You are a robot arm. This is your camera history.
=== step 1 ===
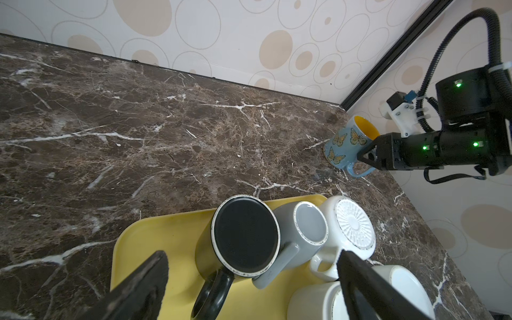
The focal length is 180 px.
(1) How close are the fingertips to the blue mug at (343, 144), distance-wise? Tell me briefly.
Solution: approx 42.5 cm
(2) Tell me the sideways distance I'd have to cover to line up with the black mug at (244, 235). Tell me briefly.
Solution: 0.8 cm to the left, roughly.
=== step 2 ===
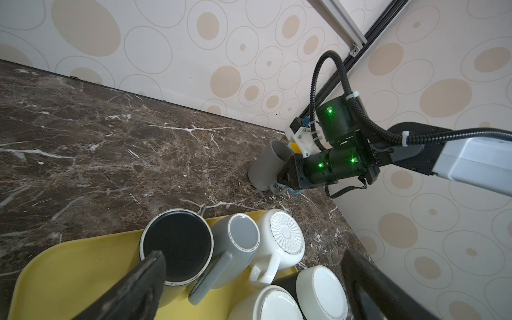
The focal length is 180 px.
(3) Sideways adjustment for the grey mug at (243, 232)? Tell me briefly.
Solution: Something like 1.2 cm to the left.
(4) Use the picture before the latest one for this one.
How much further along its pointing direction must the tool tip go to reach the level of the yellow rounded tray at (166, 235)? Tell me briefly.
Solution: 11.4 cm forward.
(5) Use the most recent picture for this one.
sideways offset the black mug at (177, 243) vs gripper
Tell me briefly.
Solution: I'd say 8.3 cm to the left.
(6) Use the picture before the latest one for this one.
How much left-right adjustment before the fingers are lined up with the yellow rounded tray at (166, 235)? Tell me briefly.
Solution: 11.6 cm to the left.
